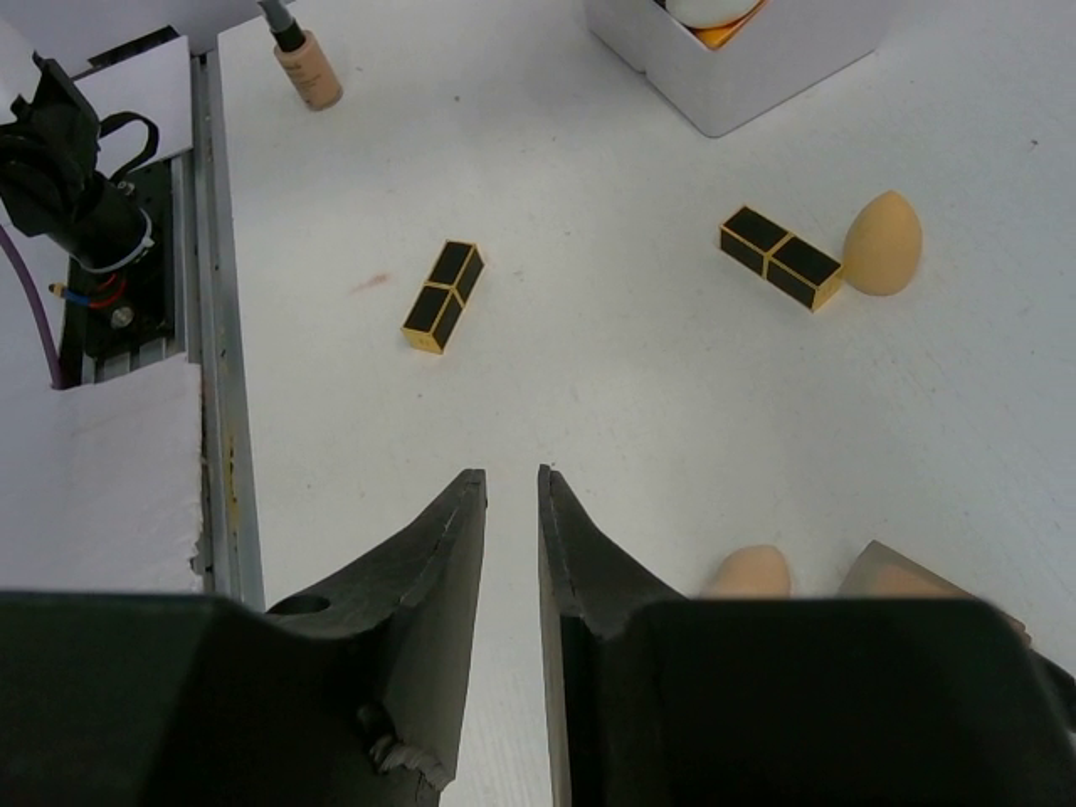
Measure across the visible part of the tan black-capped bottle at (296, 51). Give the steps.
Actual size ≈ 3.6 cm
Endpoints: (279, 62), (317, 40)
Size in pixels = √((317 − 279)² + (62 − 40)²) = 44 px
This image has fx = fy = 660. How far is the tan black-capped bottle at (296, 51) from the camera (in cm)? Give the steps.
Distance = focal length × actual size / size in pixels = 660 × 3.6 / 44 = 54.0 cm
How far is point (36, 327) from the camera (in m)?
0.53
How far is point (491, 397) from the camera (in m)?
0.41
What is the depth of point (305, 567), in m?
0.38
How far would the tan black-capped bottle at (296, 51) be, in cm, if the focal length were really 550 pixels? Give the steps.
Distance = focal length × actual size / size in pixels = 550 × 3.6 / 44 = 45.0 cm
